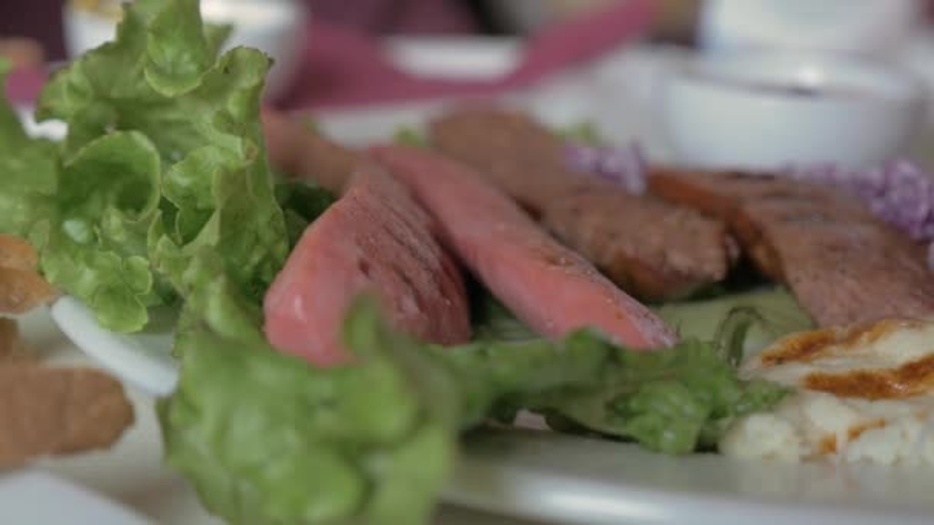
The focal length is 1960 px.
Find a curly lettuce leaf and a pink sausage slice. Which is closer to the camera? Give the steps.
Curly lettuce leaf: at (659, 396), depth ~ 38.6 cm
Pink sausage slice: at (521, 254), depth ~ 44.6 cm
Compare the depths: 38.6 < 44.6
Closer to the camera: curly lettuce leaf
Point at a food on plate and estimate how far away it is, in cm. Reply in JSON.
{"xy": [590, 204], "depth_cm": 51.8}
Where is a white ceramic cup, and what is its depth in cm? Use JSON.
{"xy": [787, 111], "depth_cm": 63.5}
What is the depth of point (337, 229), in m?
0.402
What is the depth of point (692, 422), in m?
0.383
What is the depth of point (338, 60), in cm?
80.8
